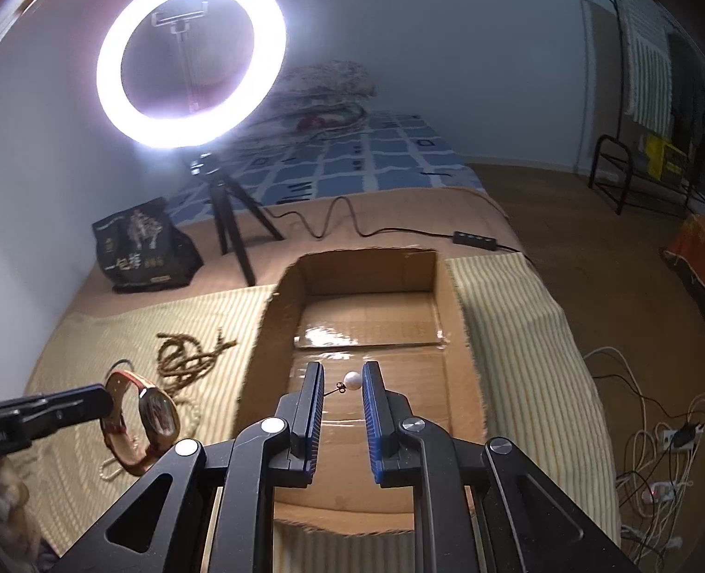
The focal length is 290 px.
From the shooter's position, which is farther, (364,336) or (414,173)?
(414,173)

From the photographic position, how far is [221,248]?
1.576 feet

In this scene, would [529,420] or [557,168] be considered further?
[557,168]

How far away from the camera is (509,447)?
0.06 meters

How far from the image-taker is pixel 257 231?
52.2 cm

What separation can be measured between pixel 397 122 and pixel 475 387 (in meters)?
1.29

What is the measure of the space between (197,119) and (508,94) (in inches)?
65.39

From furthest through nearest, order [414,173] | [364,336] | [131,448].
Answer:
1. [414,173]
2. [364,336]
3. [131,448]

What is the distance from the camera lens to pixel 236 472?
55mm

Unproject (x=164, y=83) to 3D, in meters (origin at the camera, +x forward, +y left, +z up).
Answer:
(0.235, 0.236, 0.264)

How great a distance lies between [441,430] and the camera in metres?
0.07

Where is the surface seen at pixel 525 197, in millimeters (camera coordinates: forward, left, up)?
(1174, -850, 442)

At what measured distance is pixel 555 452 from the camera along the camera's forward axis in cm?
17.8

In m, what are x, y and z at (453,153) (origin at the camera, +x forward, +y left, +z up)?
(0.773, -0.311, 0.410)

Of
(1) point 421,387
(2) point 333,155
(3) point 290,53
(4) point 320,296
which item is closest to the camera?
(1) point 421,387

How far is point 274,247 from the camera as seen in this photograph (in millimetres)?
472

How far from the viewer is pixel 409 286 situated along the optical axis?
33.0 centimetres

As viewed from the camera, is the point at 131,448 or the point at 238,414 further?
the point at 238,414

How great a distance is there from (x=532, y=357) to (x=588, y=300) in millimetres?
718

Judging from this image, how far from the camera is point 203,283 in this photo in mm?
426

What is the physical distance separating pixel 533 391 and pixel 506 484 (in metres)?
0.23

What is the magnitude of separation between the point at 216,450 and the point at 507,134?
73.65 inches

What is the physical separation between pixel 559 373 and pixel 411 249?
213 millimetres
